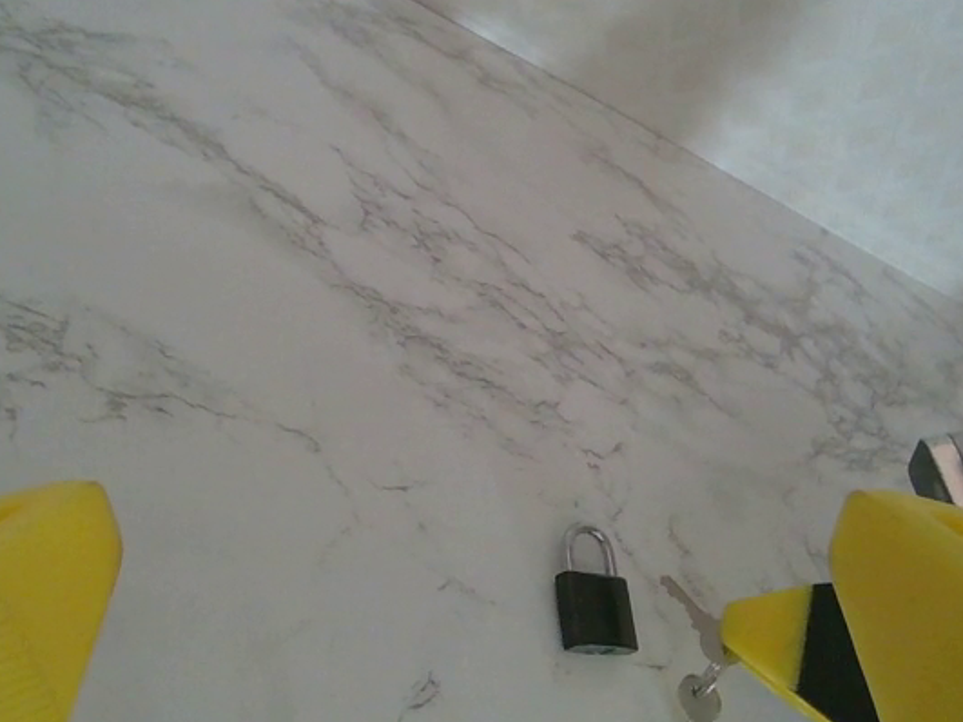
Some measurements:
In image coordinates, must the silver shackle move up or down to reach the key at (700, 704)?
down
Should the key go left or right if it is to be horizontally centred in this photo?
left
